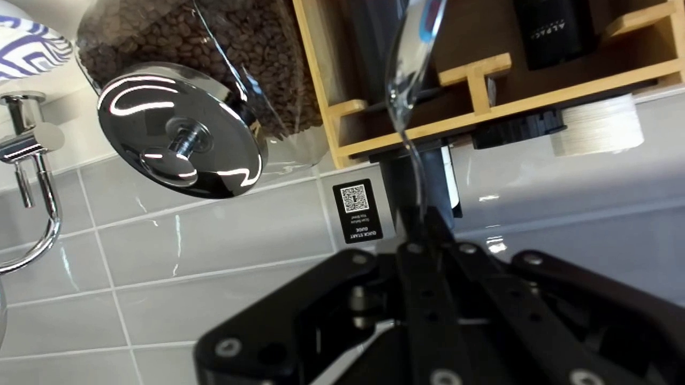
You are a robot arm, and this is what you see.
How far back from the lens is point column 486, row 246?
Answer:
0.446 metres
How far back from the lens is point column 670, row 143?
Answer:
0.376 metres
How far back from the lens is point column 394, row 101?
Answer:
0.152 metres
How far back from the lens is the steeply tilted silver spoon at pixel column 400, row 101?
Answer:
0.151 metres
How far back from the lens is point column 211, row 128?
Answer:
0.292 metres
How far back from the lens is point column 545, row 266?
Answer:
0.116 metres
